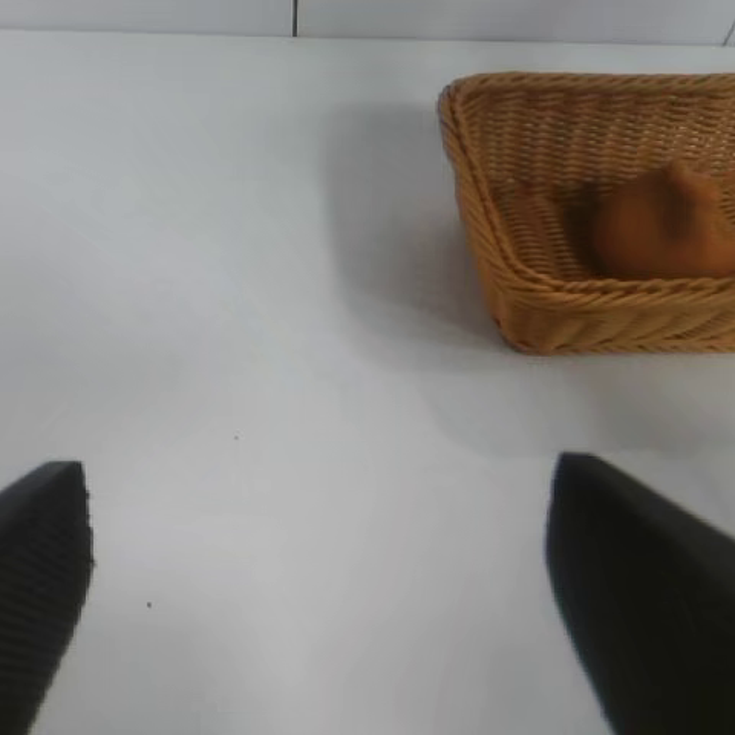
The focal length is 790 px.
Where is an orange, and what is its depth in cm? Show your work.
Pixel: (662, 221)
Edge pixels: (591, 223), (725, 219)
Span in pixels = sqrt((725 - 591)^2 + (223 - 219)^2) = 134 px
True span ≈ 7.1 cm
Depth = focal length * true span / span in pixels = 790 * 7.1 / 134 = 41.9 cm
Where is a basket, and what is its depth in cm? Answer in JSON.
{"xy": [640, 319], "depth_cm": 37.1}
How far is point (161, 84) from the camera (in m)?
0.561
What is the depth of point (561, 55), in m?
0.634
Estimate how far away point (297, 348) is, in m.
0.399
